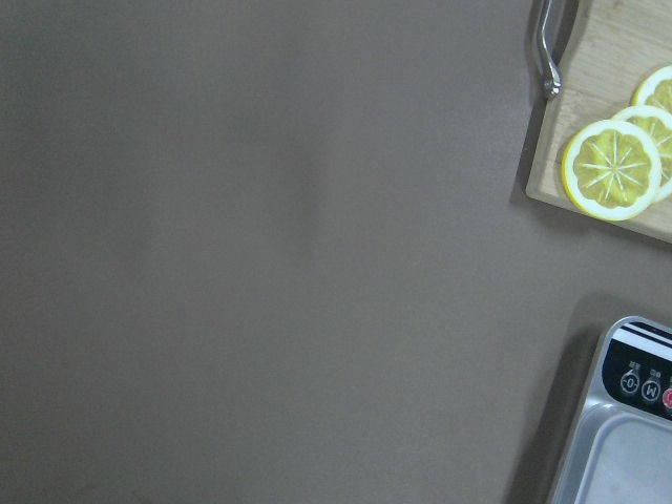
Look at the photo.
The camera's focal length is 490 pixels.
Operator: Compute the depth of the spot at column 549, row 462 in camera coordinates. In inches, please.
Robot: 11.7 in.
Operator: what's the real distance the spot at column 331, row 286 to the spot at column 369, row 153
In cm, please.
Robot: 8.0 cm.
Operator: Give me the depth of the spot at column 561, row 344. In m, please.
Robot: 0.300 m.
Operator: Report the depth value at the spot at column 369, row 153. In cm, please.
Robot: 28.5 cm.
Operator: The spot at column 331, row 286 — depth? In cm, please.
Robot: 28.1 cm.
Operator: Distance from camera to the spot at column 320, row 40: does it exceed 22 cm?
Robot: Yes.
